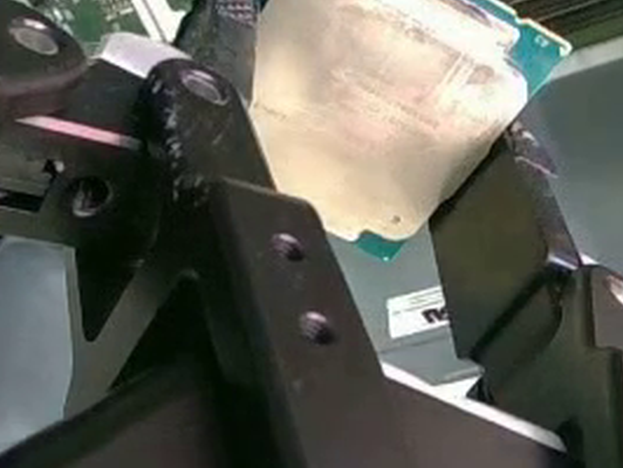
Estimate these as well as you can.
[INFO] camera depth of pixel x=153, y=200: 104 millimeters.
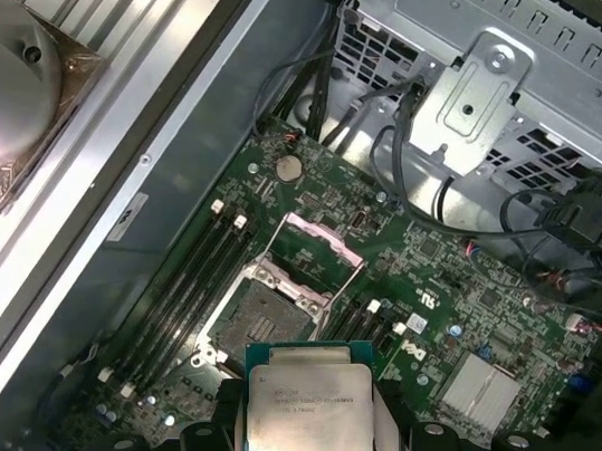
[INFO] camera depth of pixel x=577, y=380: 333 millimeters.
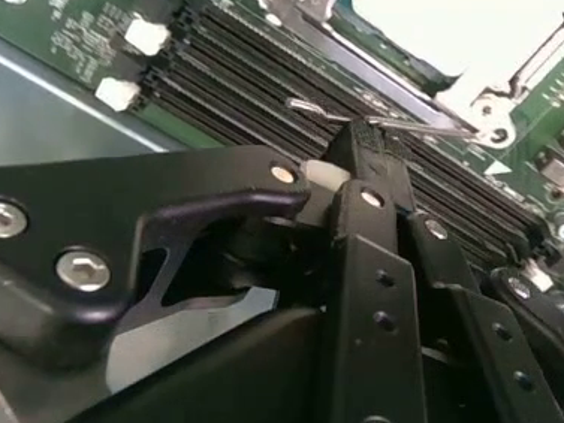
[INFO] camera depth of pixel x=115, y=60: 166 millimeters.
